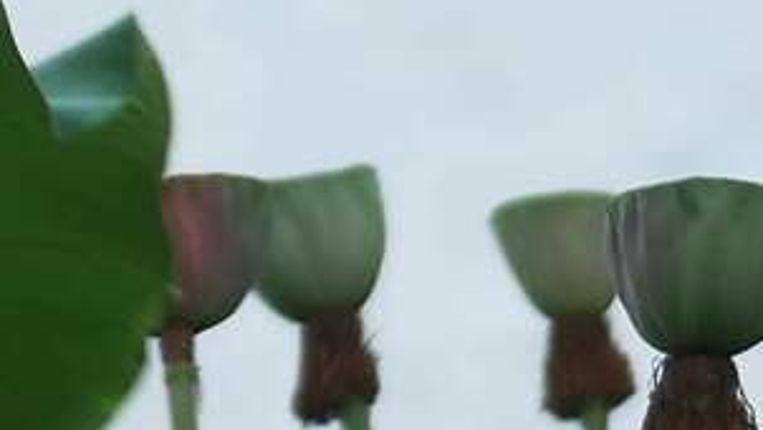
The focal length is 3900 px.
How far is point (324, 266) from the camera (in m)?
1.869
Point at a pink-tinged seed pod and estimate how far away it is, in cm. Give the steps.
Location: (210, 244)
Endpoints: (200, 330), (218, 175)
Span in pixels = √((218 - 200)² + (330 - 175)²) = 156 px
Actual span ≈ 6.9 cm
Distance from the camera = focal length × actual span / span in pixels = 3900 × 6.9 / 156 = 172.5 cm
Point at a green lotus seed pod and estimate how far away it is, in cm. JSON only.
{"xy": [711, 261], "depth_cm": 156.6}
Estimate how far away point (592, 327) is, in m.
1.932
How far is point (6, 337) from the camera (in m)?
1.858
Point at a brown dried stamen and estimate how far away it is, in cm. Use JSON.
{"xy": [698, 413], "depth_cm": 159.4}
